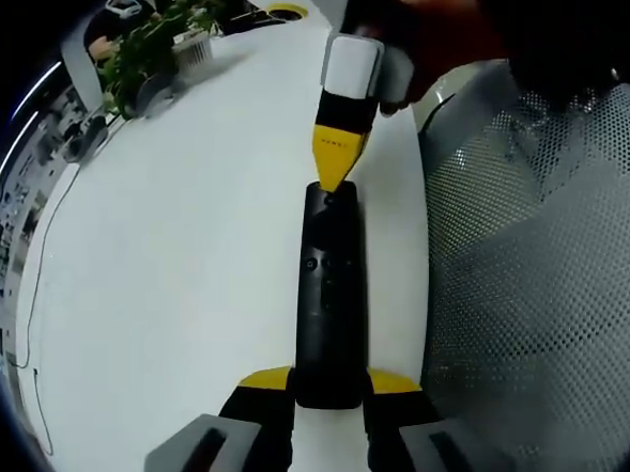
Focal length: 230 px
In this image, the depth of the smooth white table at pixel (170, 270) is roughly 0.156 m.
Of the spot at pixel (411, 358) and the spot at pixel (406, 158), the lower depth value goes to the spot at pixel (411, 358).
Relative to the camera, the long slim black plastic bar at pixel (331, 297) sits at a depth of 0.109 m.
